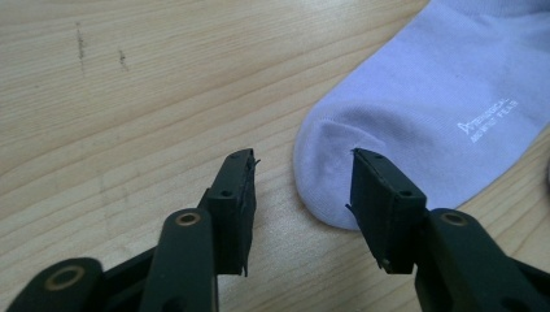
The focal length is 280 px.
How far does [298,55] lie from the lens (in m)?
0.154

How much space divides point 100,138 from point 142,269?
93mm

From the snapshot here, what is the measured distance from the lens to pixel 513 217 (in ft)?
0.385

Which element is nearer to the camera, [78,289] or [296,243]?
[78,289]

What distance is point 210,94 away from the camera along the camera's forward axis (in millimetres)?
144

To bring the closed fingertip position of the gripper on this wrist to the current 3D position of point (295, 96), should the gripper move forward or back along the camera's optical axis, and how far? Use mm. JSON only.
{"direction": "forward", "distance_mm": 30}

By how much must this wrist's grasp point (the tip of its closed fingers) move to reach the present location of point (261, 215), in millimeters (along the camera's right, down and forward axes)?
(-15, 17, 5)

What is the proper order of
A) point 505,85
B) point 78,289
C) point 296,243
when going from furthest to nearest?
point 505,85 → point 296,243 → point 78,289

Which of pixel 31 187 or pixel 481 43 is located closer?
pixel 31 187

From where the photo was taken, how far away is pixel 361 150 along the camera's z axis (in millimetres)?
93

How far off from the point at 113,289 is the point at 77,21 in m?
0.172

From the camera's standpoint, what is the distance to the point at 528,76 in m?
0.137

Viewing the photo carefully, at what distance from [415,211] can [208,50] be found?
13.4 centimetres

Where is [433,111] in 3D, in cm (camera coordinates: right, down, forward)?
(7.4, -2.1, 13.0)

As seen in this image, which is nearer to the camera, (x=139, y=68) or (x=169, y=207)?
(x=169, y=207)

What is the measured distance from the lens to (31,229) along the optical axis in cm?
11.7

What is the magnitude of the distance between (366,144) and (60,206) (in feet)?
0.433

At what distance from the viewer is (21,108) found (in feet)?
0.464

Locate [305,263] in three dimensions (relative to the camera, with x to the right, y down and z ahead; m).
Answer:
(0.012, 0.042, 0.111)

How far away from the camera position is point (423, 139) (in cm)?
12.3

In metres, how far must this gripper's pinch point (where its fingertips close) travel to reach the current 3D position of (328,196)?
0.015

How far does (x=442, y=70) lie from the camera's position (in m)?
0.146

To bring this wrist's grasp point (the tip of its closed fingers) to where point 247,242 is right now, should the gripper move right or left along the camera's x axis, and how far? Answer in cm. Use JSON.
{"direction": "left", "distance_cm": 1.8}

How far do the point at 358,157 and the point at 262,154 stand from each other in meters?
0.052

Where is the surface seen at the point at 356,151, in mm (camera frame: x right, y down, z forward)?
(27, -2, 94)

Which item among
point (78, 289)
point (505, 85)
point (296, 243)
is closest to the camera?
point (78, 289)

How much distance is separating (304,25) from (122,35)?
0.105m
